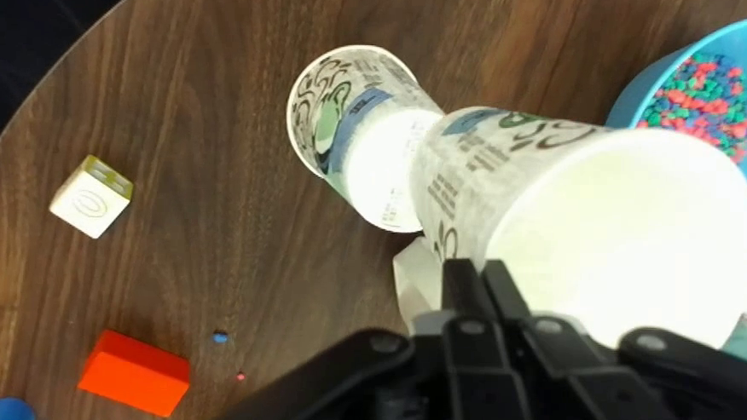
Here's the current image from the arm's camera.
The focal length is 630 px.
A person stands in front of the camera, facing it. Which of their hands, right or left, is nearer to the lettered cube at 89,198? Right.
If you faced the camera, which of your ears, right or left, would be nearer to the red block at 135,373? Right.
